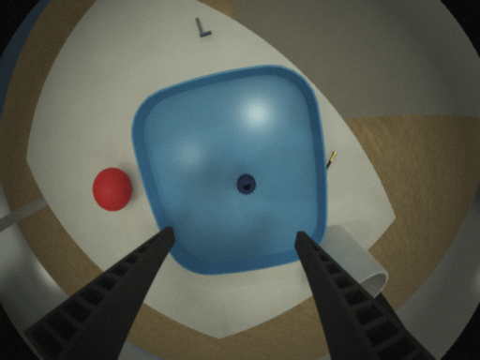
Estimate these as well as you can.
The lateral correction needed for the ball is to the left.
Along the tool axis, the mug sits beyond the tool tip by 2.6 centimetres.
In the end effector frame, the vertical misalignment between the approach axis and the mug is 5.7 centimetres down.
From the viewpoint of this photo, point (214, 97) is 17.1 centimetres away.
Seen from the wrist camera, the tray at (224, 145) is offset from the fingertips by 1.6 centimetres left.
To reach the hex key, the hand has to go left.
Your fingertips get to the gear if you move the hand 0.8 centimetres right, 0.8 centimetres up and 9.1 centimetres forward.
